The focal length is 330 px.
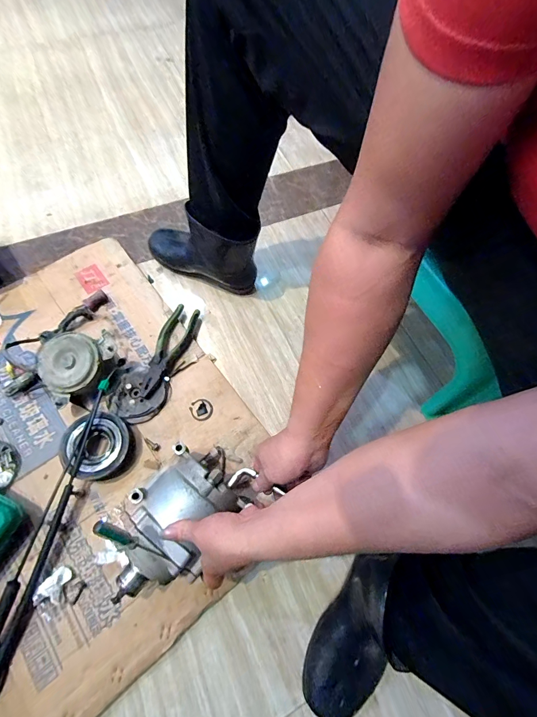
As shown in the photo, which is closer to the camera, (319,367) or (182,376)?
(319,367)

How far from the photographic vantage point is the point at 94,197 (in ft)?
2.605

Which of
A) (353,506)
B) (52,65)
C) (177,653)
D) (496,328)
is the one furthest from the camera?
(52,65)

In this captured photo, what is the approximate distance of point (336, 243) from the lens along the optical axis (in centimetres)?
28.7

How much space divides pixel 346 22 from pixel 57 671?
85.7 cm

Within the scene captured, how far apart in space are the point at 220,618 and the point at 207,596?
4.1 centimetres

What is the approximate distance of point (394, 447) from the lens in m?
0.268

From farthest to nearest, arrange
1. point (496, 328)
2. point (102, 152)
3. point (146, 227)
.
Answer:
point (102, 152) → point (146, 227) → point (496, 328)

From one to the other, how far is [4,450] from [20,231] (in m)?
0.503

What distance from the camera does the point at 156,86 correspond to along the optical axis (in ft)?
3.317

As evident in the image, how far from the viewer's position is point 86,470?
510 millimetres

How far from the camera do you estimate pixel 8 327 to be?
2.074ft

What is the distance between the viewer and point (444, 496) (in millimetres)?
234

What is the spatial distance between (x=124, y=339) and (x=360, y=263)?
0.503 meters

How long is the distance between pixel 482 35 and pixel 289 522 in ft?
1.176

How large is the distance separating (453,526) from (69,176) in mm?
1016

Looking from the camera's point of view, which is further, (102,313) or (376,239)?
(102,313)

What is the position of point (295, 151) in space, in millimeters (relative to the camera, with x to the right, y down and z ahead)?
(71, -536, 856)

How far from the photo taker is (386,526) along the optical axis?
255 mm

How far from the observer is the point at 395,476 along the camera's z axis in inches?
10.13

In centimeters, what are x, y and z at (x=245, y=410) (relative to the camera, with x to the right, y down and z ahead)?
(-4.2, 9.4, 59.8)

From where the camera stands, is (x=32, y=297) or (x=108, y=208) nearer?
(x=32, y=297)

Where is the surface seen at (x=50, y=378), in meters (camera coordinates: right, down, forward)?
(-0.356, 0.033, 0.539)
